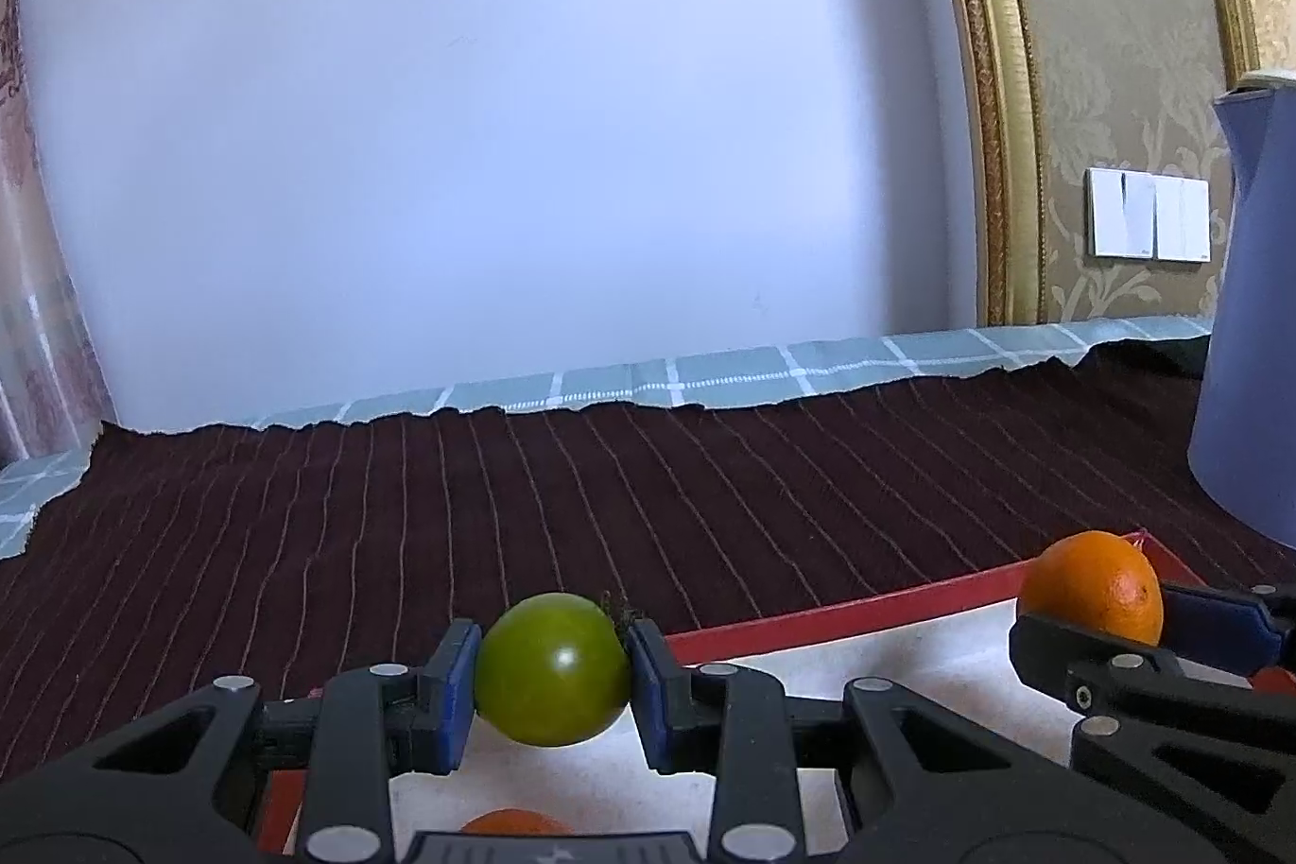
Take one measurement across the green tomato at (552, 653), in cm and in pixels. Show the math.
Real size ~ 3.1 cm
Edge pixels: (552, 593), (552, 746)
Size in the image = 746 - 593 = 153 px
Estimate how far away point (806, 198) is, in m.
0.691
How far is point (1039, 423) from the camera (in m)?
0.357
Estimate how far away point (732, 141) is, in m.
0.679
